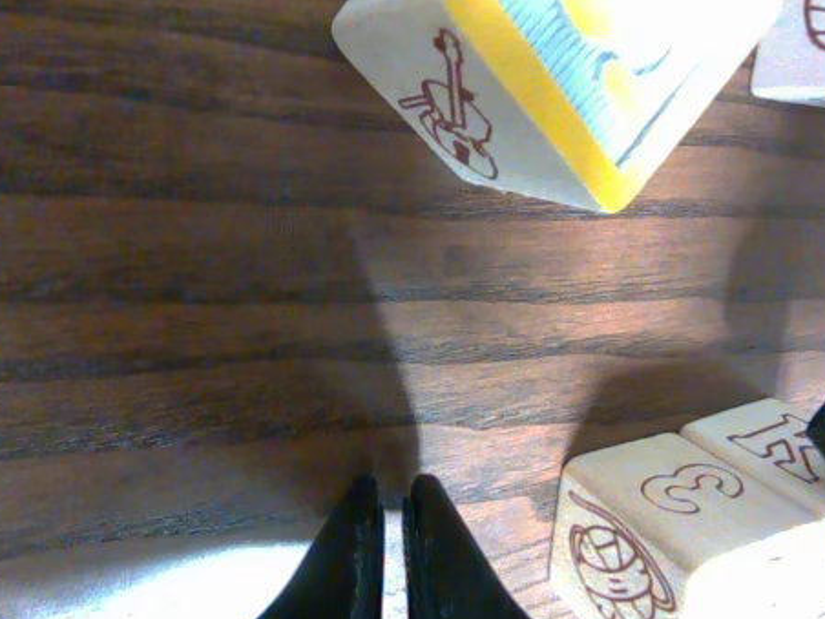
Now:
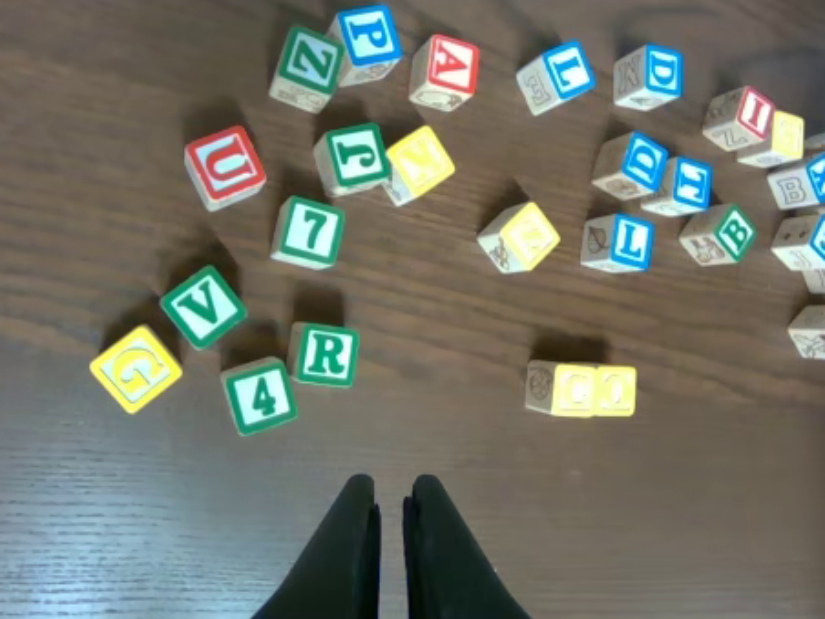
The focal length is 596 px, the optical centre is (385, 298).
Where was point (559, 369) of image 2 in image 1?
[705, 582]
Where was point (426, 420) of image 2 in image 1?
out of view
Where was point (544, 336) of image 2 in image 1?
[616, 374]
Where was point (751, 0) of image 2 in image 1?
out of view
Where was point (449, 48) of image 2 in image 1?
out of view
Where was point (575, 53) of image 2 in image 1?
out of view
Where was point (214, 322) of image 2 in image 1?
out of view
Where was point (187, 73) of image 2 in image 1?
out of view
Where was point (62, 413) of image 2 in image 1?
out of view
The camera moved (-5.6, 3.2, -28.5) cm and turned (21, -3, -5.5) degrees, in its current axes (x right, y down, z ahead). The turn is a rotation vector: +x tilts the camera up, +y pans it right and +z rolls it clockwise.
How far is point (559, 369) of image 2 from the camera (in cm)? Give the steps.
Same point in image 1: (705, 582)
Lens distortion: small
Without the rotation = (705, 582) rotated by (-21, 3, 5.5) degrees = (810, 994)
Shift in y = 994 - 369 = 625 px
Pixels from centre = 994 - 298 = 696 px
Depth = (focal length * move down - pixels from centre * move ahead) / shift = (596 * 3.2 - 696 * (-28.5)) / 625 = (1907.2 - (-19836)) / 625 = 21743.2 / 625 = 34.8 cm
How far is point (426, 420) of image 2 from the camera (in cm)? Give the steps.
Same point in image 1: out of view, so can't triangulate
Estimated depth ~ 35.2 cm
